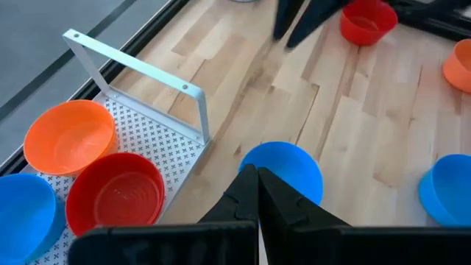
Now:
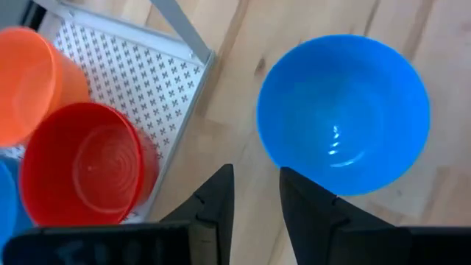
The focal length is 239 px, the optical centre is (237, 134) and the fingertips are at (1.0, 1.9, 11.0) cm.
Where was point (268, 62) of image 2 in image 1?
[243, 149]
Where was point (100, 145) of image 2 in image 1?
[121, 184]
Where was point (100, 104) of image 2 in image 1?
[141, 157]
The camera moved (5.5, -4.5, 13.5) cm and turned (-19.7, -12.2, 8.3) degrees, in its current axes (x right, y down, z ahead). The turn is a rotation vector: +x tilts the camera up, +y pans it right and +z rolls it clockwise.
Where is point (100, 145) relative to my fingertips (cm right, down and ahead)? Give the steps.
In image 1: (121, 184)
Lens distortion: small
Corrected for the turn = (121, 184) rotated by (19.7, 12.2, -8.3) degrees = (182, 112)
Parallax in x = 182 − 100 = 82 px
Pixels from centre = 182 − 237 = -55 px
Depth = (focal length × move right − pixels from centre × move ahead) ÷ parallax = (239 × 5.5 − (-55) × 13.5) ÷ 82 = (1314.5 − (-742.5)) ÷ 82 = 2057 ÷ 82 = 25.1 cm
Right of the camera ≈ -14.6 cm
Down from the camera ≈ 1.1 cm
Offset = (right, down, depth) − fingertips = (-14.6, 1.1, 25.1) − (1.0, 1.9, 11.0) = (-15.6, -0.8, 14.1) cm
Would closing now pinch that exact spot? no
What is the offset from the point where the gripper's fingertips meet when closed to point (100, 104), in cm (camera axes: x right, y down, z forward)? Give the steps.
In image 1: (141, 157)
Lens distortion: small
Corrected for the turn = (141, 157) rotated by (19.7, 12.2, -8.3) degrees = (194, 84)
Parallax in x = 194 − 100 = 94 px
Pixels from centre = 194 − 237 = -43 px
Depth = (focal length × move right − pixels from centre × move ahead) ÷ parallax = (239 × 5.5 − (-43) × 13.5) ÷ 94 = (1314.5 − (-580.5)) ÷ 94 = 1895 ÷ 94 = 20.2 cm
Right of the camera = (x − centre x) × depth ÷ focal length = (100 − 237) × 20.2 ÷ 239 = -11.6 cm
Down from the camera = (y − centre y) × depth ÷ focal length = (104 − 134) × 20.2 ÷ 239 = -2.5 cm
Offset = (right, down, depth) − fingertips = (-11.6, -2.5, 20.2) − (1.0, 1.9, 11.0) = (-12.6, -4.4, 9.2) cm
Would closing now pinch that exact spot? no
